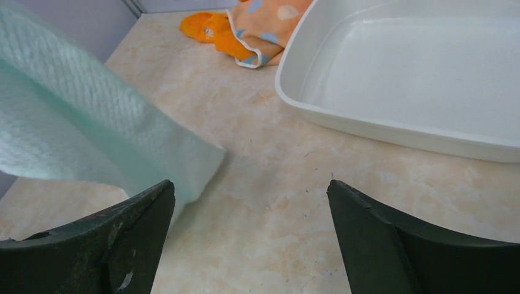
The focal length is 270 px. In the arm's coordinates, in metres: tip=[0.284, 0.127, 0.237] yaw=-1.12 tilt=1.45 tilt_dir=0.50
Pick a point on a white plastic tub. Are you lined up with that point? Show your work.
White plastic tub: pixel (398, 73)
Going straight down, the gripper lands at: (318, 257)
Offset right in the picture ≈ 0.156 m
Offset up in the picture ≈ 0.252 m
Picture right, in the arm's axes = (cos(yaw), sin(yaw)) = (cos(-1.12), sin(-1.12)) = (0.436, -0.900)
Picture up, in the arm's axes = (-sin(yaw), cos(yaw)) = (0.900, 0.436)
Move = offset right × picture right + offset up × picture up = 0.156 × (0.436, -0.900) + 0.252 × (0.900, 0.436) = (0.295, -0.031) m
New position = tip + move = (0.284, 0.127) + (0.295, -0.031) = (0.579, 0.096) m
Length of the move = √(0.295² + (-0.031)²) = 0.297 m
Lined up (within 0.02 m)? 0.297 ≥ 0.02, so no
